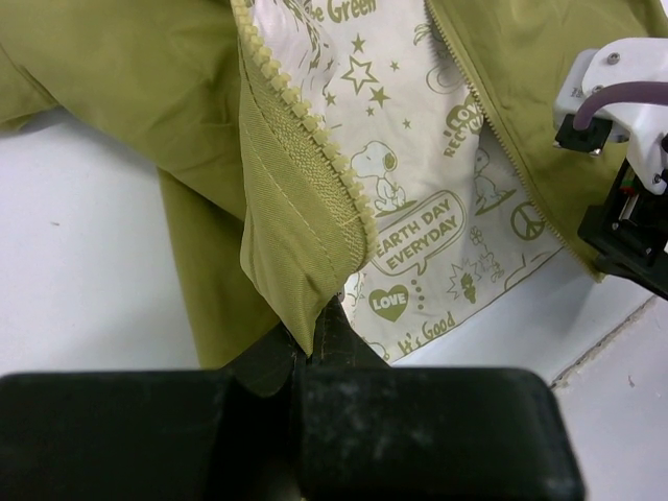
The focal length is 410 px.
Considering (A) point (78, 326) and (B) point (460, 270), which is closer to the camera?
(A) point (78, 326)

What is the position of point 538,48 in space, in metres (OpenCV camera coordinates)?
(0.149, -0.151, 0.302)

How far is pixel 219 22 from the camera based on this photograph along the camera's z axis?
243 millimetres

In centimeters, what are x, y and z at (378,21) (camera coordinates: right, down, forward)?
(2.9, -16.2, 28.7)

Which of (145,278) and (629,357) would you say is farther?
(629,357)

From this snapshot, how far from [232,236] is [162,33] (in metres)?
0.122

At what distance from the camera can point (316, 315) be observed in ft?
0.334

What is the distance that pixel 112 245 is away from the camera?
243 mm

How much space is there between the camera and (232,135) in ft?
0.793

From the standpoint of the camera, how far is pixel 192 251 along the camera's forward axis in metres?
0.245

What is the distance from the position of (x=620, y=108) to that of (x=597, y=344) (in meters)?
0.216

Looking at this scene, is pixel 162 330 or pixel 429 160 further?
pixel 429 160

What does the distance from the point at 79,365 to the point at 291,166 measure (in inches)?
8.73

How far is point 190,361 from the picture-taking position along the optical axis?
25.2 cm

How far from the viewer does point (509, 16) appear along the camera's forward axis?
0.287 metres

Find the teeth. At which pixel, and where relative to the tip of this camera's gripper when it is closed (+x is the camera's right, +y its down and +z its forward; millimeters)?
[301,112], offset (-1, -47, -67)

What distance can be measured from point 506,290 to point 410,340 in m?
0.088

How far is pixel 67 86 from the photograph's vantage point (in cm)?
20.8
